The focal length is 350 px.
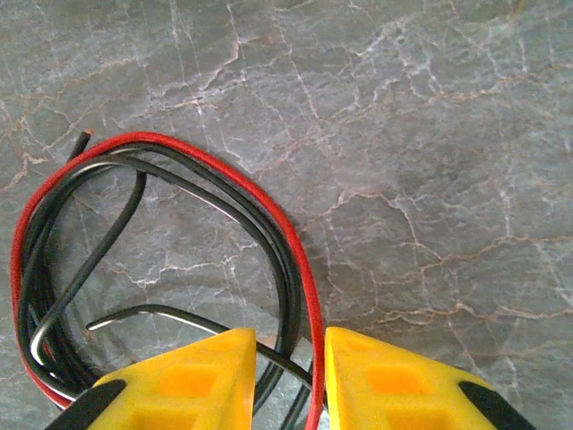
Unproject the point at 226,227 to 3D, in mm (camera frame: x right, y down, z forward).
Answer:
(-21, 5, 117)

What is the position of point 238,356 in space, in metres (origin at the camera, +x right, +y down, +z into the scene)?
(-0.011, 0.030, 0.073)

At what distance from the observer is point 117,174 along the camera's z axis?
0.13 meters

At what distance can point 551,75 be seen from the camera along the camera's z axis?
0.278 feet

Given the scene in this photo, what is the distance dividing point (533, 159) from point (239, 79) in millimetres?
86

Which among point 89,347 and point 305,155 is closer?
point 305,155

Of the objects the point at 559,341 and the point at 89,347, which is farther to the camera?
the point at 89,347

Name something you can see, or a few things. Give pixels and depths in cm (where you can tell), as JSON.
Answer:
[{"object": "tabletop", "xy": [430, 134], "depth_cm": 9.5}, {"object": "cables", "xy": [291, 255]}]

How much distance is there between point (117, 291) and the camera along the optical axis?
135mm

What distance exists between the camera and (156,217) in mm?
127

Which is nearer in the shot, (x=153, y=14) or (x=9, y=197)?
(x=153, y=14)

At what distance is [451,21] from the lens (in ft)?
0.30

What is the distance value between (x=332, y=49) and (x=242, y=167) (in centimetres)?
4.5

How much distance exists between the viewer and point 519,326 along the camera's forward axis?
91 millimetres

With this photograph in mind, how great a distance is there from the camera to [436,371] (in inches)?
2.65

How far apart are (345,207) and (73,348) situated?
12.7cm

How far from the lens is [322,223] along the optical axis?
0.348 feet

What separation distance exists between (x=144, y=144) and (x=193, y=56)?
0.113 feet
